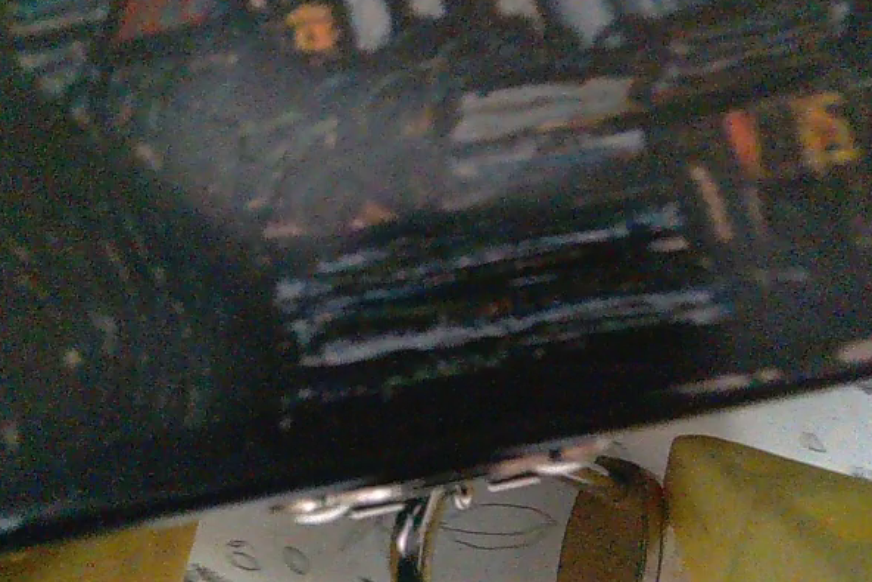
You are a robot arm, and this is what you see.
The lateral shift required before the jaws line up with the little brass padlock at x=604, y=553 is 3.2 cm right.
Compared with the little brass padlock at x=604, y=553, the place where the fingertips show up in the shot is higher.
